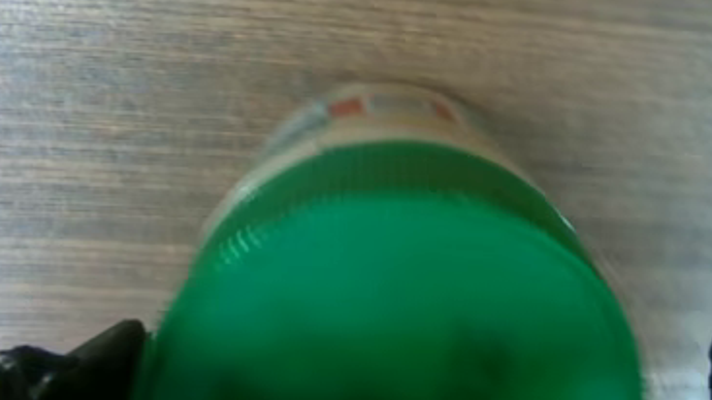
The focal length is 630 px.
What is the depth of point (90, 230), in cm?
15.6
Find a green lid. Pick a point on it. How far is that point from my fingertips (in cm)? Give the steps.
Where the fingertips would meet: pixel (431, 356), depth ≈ 9.5 cm
Green lid: pixel (390, 344), depth ≈ 7.3 cm
Ahead = object depth − fingertip depth = 7.3 − 9.5 = -2.2 cm
Right of the fingertips ≈ -0.5 cm
Down from the fingertips ≈ -0.9 cm
Total distance = √(ahead² + right² + down²) = √((-2.2)² + (-0.5)² + (-0.9)²) = 2.4 cm
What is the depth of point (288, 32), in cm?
14.9
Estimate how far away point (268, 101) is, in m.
0.15
